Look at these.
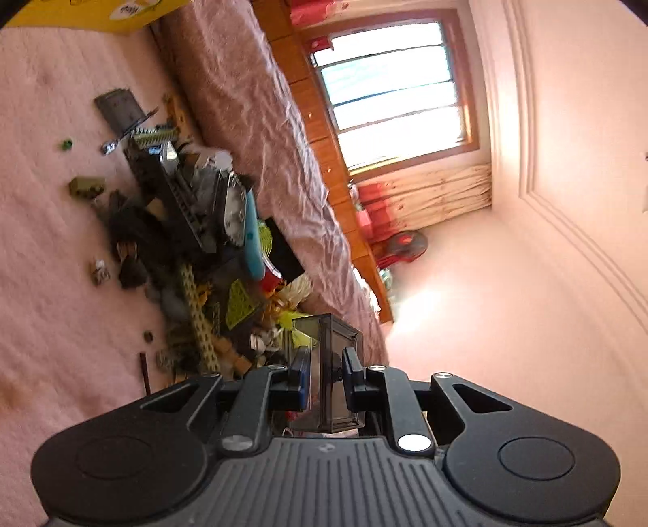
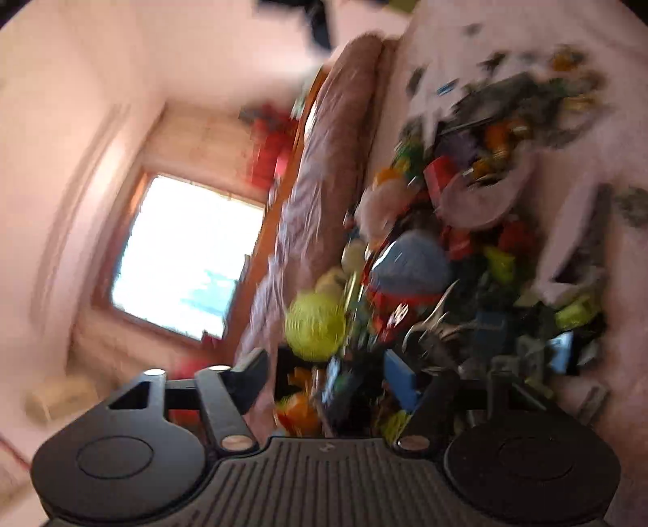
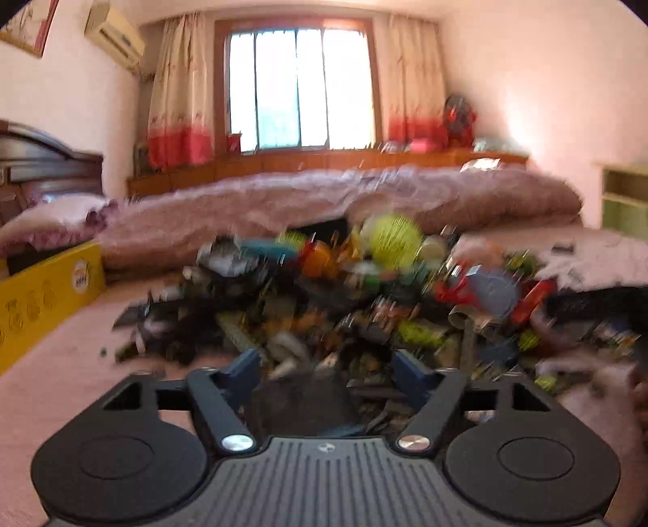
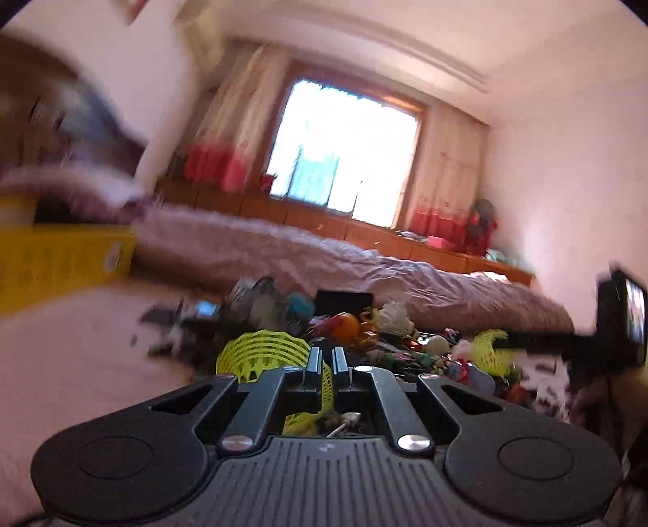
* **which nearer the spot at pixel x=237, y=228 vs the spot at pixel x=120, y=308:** the spot at pixel x=120, y=308
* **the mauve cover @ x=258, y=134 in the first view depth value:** 0.46 metres
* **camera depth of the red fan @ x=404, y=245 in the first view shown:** 2.95 metres
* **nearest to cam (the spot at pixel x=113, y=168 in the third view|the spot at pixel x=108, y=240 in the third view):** the spot at pixel x=108, y=240 in the third view
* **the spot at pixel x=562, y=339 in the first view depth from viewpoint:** 1.97 metres
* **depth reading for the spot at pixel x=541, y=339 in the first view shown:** 2.06 metres
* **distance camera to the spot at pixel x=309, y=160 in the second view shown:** 0.72 metres
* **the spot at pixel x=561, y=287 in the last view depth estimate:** 1.82 metres
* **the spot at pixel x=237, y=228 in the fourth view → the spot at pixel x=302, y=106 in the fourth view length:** 2.79 metres
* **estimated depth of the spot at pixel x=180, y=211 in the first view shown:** 0.21 metres
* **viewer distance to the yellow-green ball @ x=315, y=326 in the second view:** 0.28 metres
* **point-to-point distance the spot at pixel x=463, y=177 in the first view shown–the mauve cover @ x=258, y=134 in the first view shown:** 3.22 metres
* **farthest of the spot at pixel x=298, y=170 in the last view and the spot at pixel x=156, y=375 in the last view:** the spot at pixel x=298, y=170 in the last view
